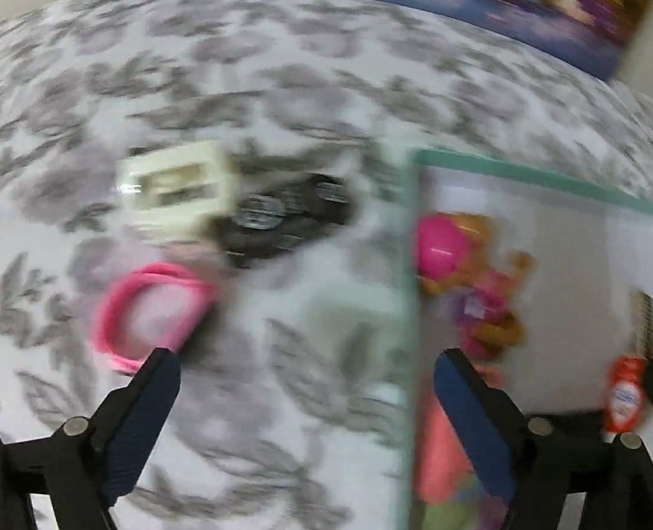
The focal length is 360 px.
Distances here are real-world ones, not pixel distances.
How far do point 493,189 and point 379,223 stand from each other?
83 millimetres

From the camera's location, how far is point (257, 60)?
0.235 metres

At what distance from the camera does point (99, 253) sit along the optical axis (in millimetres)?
178

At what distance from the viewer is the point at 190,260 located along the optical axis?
18.3 centimetres

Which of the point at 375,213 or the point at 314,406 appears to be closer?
the point at 314,406

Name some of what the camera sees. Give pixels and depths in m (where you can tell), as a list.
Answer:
- pink ring [151,316]
- cream block [175,199]: 0.154 m

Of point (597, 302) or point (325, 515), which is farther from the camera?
point (597, 302)

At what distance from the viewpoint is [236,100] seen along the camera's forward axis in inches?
8.08

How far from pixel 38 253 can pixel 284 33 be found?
9.76 inches

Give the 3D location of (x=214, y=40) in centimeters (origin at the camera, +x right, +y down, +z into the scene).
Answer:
(-8.9, -18.4, 24.2)

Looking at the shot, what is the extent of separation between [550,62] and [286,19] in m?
0.284

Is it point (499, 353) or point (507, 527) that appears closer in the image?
point (507, 527)

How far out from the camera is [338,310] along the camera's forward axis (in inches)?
7.22

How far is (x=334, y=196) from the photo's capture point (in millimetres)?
187

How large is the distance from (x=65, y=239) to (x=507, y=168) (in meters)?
0.273

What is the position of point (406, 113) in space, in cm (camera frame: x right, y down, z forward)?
(5.6, -10.3, 22.7)

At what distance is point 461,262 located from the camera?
0.520 feet

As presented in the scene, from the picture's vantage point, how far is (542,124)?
0.822 feet
